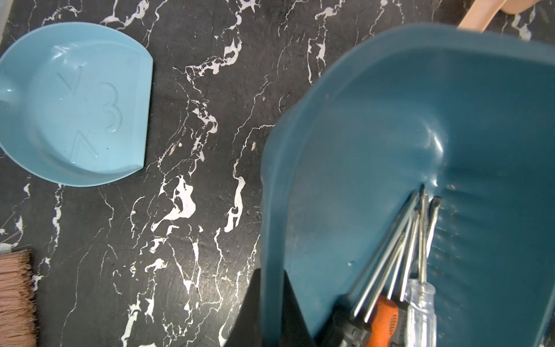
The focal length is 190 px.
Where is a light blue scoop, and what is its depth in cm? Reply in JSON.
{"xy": [75, 105], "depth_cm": 19.9}
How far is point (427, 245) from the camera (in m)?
0.164
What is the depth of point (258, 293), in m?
0.079
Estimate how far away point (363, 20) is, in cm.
20.0
